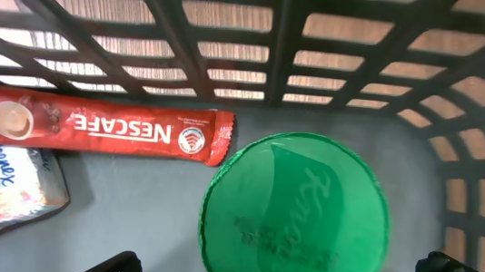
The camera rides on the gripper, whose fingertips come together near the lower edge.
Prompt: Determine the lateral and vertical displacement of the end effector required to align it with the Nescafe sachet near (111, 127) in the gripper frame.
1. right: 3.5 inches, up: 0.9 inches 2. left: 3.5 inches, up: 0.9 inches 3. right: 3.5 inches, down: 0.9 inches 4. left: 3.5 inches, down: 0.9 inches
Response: 2. left: 3.5 inches, up: 0.9 inches

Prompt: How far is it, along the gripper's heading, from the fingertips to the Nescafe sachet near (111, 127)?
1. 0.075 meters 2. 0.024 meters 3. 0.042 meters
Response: 1. 0.075 meters

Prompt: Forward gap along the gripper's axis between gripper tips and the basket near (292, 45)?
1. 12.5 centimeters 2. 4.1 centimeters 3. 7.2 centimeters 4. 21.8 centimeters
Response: 2. 4.1 centimeters

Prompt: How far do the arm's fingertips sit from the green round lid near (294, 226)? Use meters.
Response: 0.014 meters

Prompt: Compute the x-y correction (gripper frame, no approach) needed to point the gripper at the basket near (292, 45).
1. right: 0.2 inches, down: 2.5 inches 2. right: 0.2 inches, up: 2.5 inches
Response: 2. right: 0.2 inches, up: 2.5 inches

